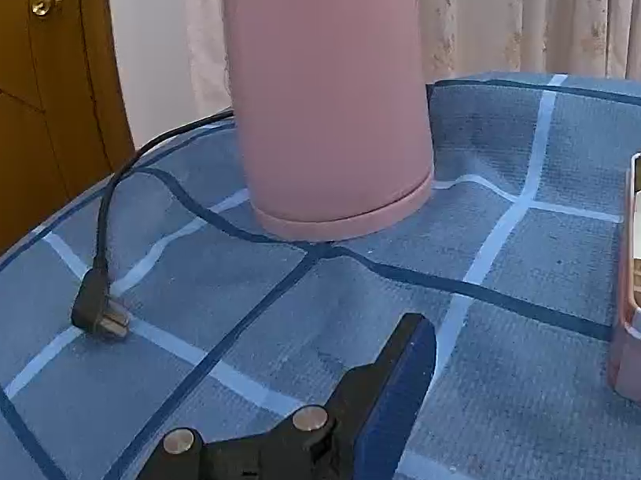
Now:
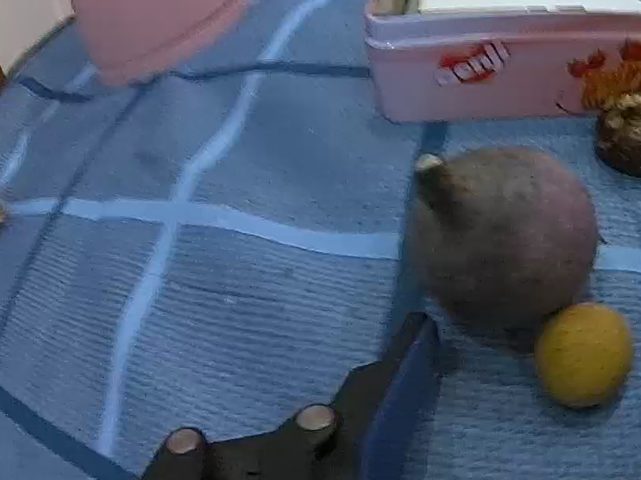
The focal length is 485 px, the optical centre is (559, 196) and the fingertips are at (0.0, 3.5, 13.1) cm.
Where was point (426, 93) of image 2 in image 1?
out of view
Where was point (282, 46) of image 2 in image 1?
[491, 270]
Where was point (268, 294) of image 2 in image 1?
out of view
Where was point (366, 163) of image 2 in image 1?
[608, 448]
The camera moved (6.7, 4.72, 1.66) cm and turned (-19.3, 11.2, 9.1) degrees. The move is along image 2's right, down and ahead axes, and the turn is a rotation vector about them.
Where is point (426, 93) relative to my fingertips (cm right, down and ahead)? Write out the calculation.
Same point in image 1: out of view, so can't triangulate
Depth by eye ≈ 18.6 cm
Right of the camera ≈ -5.3 cm
Down from the camera ≈ -4.1 cm
Offset = (right, down, depth) − fingertips = (-5.3, -4.1, 18.6) − (0.0, 3.5, 13.1) = (-5.3, -7.6, 5.5) cm
Between the fingers? no
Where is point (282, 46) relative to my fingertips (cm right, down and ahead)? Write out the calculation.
Same point in image 1: (491, 270)
Lens distortion: too large to triangulate
Depth by eye ≈ 23.0 cm
Right of the camera ≈ -15.5 cm
Down from the camera ≈ -8.4 cm
Offset = (right, down, depth) − fingertips = (-15.5, -8.4, 23.0) − (0.0, 3.5, 13.1) = (-15.5, -11.9, 9.9) cm
Between the fingers? no
